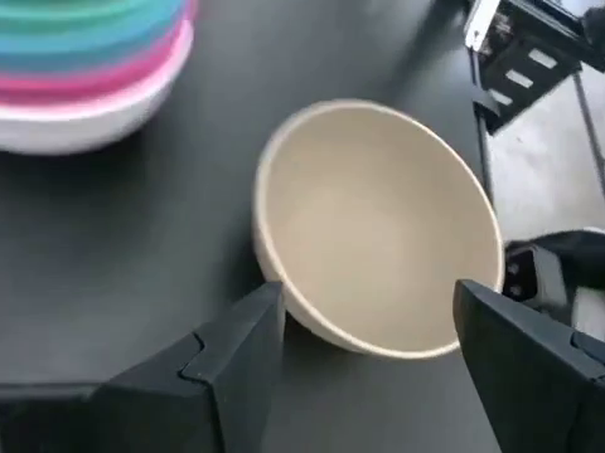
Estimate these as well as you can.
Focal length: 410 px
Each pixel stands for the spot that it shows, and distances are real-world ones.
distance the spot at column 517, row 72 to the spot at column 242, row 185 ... 55cm.
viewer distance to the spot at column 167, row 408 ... 5cm.
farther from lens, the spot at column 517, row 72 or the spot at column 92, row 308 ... The spot at column 517, row 72.
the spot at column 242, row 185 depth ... 28cm.
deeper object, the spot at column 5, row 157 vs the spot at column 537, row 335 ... The spot at column 5, row 157.
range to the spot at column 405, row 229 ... 28cm.
